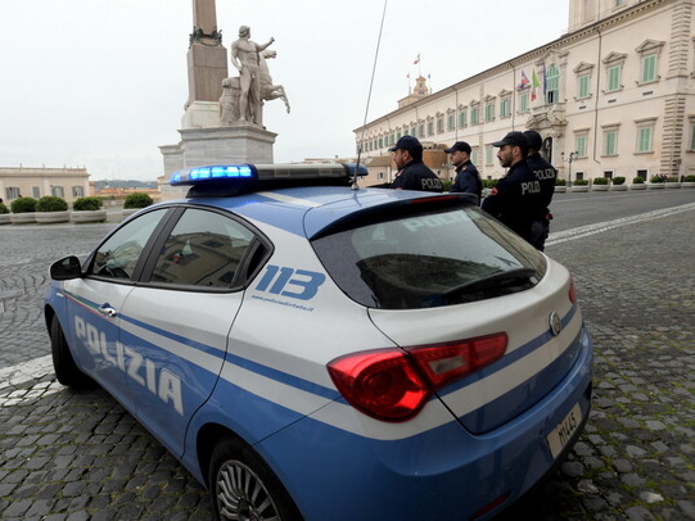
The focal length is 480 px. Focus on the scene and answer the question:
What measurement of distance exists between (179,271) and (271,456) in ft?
3.53

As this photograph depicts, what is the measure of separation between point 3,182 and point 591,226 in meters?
83.6

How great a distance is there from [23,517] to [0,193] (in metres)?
86.8

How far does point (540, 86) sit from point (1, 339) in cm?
5108

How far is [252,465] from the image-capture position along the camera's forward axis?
5.22 feet

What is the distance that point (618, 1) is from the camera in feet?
148

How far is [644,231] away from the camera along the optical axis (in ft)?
36.1

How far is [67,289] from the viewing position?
307cm

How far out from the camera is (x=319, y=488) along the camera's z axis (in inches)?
55.1

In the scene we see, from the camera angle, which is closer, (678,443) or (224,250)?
(224,250)

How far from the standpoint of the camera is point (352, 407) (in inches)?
53.5

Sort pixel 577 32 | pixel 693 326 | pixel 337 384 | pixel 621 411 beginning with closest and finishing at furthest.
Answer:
pixel 337 384 → pixel 621 411 → pixel 693 326 → pixel 577 32

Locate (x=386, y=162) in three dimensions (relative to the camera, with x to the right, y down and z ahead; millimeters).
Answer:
(4379, -11238, 54649)

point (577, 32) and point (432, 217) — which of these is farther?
point (577, 32)

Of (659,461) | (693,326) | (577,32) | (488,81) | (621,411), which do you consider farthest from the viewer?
(488,81)

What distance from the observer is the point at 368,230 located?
1.79m

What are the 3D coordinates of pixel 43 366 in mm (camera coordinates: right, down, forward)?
(-2503, 871, 3861)

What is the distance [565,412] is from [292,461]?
1.05m

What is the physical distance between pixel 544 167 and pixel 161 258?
12.3 ft

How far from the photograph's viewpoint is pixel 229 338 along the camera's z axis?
170 cm

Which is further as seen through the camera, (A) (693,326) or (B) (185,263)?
(A) (693,326)

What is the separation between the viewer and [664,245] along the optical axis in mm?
8825

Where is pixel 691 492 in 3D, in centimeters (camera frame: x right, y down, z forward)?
(151, 102, 213)
